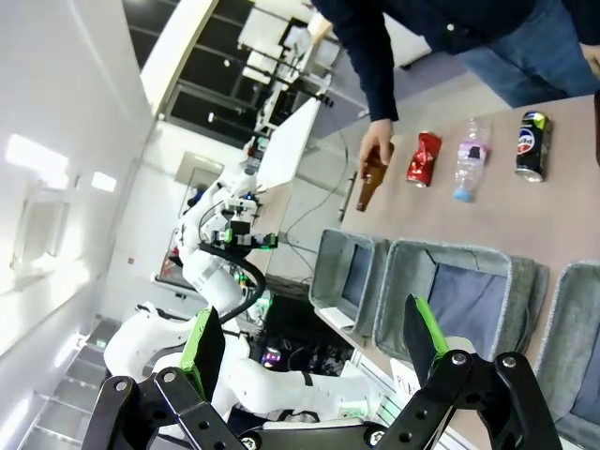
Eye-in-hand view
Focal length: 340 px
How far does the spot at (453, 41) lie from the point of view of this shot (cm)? The spot at (453, 41) sits about 55.5 cm away.
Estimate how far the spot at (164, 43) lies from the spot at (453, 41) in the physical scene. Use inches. Best guess: 182.5 in.
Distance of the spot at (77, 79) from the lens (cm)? 210.7 cm or so.
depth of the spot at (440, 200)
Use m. Maybe 0.713 m.
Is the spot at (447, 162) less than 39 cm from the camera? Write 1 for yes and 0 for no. 0
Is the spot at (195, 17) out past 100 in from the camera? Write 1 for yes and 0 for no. 1
